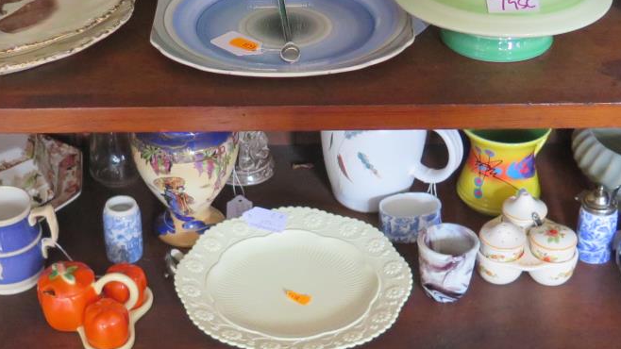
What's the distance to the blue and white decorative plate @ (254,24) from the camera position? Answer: Approx. 5.1 feet.
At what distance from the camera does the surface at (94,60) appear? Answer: Approx. 5.0 feet.
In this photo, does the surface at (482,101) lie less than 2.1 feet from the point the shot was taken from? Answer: Nope.
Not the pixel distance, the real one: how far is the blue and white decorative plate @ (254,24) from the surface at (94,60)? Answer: Approx. 0.5 feet.
